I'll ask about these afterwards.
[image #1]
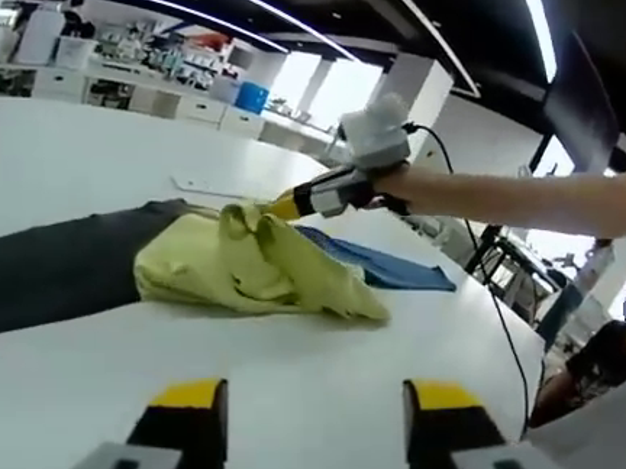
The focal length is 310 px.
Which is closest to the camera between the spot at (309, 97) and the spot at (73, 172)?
The spot at (73, 172).
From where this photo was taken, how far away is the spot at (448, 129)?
4797 millimeters.
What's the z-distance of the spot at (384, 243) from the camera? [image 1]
676 millimeters.
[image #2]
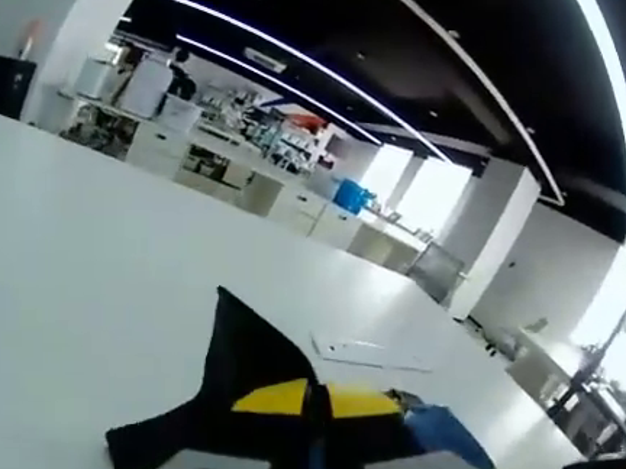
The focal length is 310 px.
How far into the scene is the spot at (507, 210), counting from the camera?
3875 millimeters.
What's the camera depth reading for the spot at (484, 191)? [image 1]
305 millimeters.
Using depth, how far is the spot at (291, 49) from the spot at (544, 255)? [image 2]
5470 millimeters.
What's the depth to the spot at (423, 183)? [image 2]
5885 millimeters.
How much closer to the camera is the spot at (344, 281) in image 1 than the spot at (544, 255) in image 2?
3742 millimeters.
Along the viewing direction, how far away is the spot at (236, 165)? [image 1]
726 millimeters.
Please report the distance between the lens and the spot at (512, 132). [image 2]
3336 millimeters.
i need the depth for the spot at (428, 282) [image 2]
2860 millimeters.
